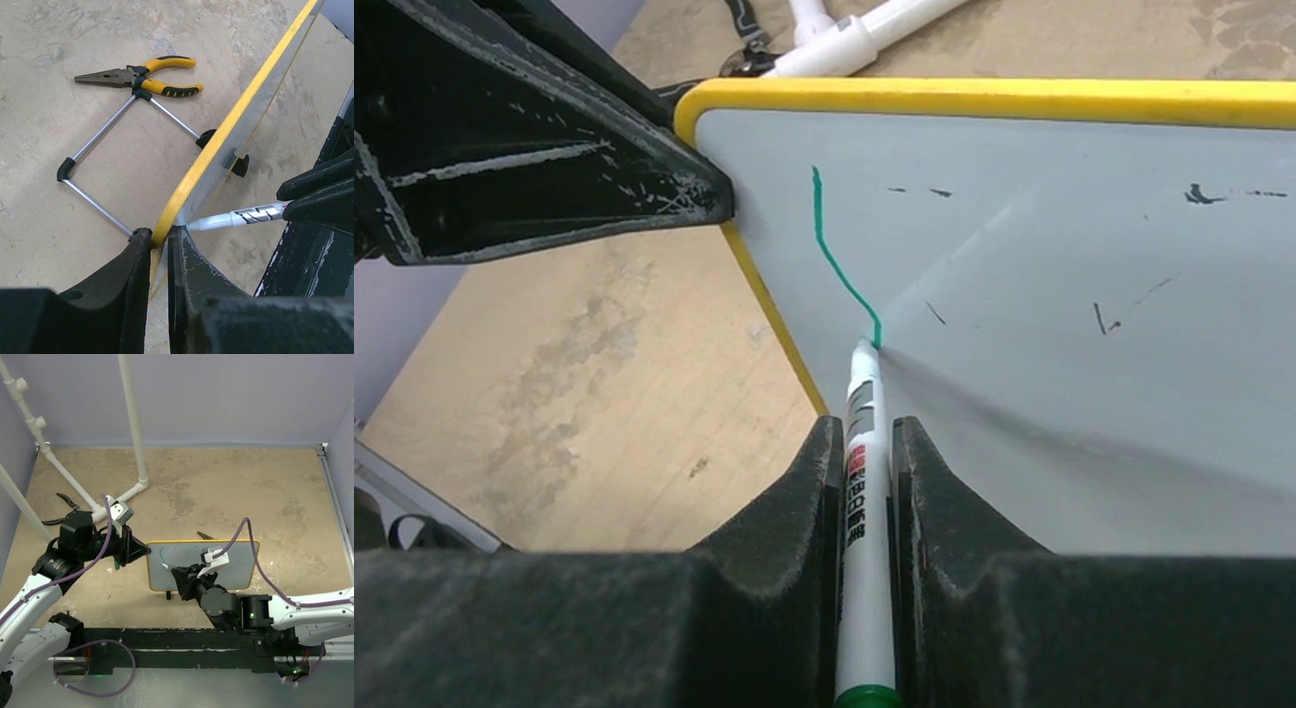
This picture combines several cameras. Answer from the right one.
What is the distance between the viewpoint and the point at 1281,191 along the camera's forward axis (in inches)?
4.07

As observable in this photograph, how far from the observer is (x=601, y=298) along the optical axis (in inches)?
20.20

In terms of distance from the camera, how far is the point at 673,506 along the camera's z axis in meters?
0.40

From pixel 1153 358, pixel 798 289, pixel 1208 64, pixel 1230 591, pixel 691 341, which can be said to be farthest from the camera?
pixel 691 341

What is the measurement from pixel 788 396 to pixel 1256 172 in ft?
1.01

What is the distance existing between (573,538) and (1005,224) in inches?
14.47

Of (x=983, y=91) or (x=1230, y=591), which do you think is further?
(x=983, y=91)

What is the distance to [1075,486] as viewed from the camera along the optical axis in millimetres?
204

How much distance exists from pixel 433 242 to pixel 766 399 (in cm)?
23.4

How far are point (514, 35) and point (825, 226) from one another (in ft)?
0.28

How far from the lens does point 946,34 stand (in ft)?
1.53

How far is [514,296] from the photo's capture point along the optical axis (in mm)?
566

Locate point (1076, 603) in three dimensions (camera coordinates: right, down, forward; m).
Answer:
(0.014, 0.014, 0.037)

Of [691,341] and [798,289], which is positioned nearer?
[798,289]

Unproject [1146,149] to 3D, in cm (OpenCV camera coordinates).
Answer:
(5.4, -3.4, 11.1)

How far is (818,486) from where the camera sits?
112 millimetres

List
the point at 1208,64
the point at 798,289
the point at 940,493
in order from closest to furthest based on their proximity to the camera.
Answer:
the point at 940,493 < the point at 798,289 < the point at 1208,64

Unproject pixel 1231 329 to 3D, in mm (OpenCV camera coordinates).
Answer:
(80, -5, 129)

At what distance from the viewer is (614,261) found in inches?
20.67

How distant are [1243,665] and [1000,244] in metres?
0.12

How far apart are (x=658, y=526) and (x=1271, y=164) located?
362mm

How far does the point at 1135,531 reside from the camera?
0.667 ft

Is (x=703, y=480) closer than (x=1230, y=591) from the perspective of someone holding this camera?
No
